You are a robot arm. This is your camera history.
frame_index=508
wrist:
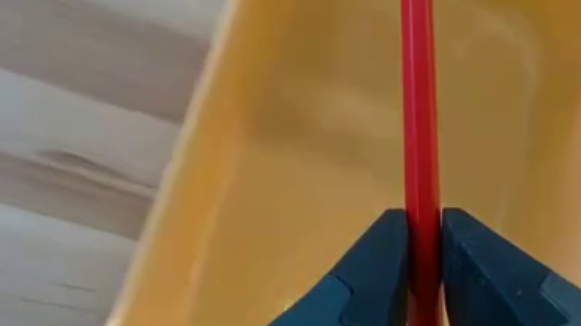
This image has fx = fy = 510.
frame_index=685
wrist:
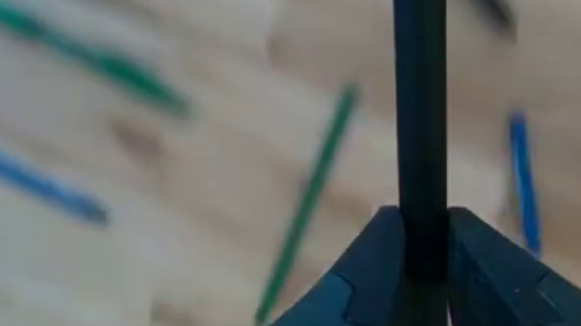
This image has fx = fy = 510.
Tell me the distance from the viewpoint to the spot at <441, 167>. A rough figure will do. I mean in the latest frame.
approx. 92 millimetres
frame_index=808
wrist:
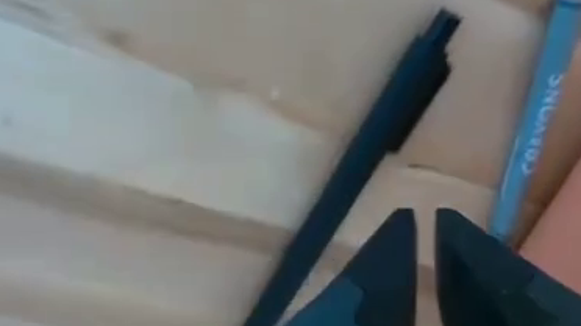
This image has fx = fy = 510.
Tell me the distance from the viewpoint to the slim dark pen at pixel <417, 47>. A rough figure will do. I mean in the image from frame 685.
approx. 85 millimetres
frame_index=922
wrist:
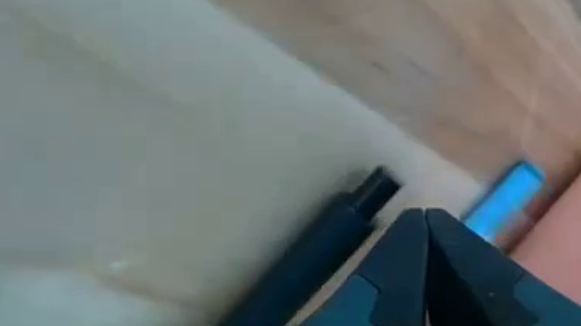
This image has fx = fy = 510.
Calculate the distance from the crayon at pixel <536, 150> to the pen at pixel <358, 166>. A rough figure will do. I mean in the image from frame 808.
approx. 56 millimetres
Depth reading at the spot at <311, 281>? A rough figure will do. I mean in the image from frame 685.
approx. 301 millimetres
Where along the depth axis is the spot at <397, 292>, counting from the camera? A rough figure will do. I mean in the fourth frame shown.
approx. 67 millimetres
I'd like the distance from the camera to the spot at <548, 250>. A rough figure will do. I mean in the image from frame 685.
approx. 250 millimetres
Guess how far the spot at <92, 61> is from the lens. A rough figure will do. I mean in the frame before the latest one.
approx. 135 millimetres
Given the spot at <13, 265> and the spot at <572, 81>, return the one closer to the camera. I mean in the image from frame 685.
the spot at <572, 81>
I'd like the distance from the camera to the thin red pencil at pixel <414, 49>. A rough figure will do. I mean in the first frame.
approx. 94 millimetres
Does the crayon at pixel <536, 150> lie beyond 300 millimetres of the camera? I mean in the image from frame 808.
nope
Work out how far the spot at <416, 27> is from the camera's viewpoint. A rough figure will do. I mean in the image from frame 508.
approx. 94 millimetres
